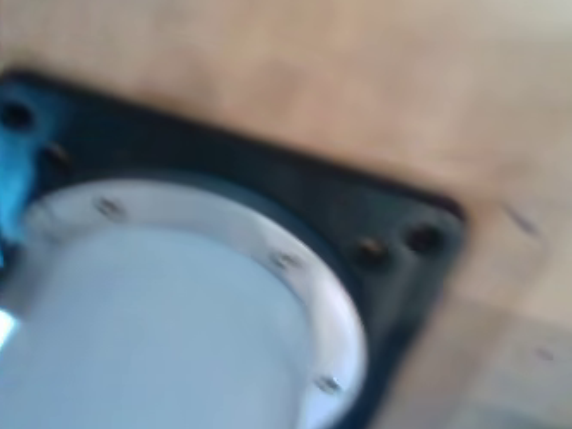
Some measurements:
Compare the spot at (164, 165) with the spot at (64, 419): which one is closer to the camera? The spot at (64, 419)
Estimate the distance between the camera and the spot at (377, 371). 339mm
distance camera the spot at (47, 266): 294mm
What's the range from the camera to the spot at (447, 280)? 313mm
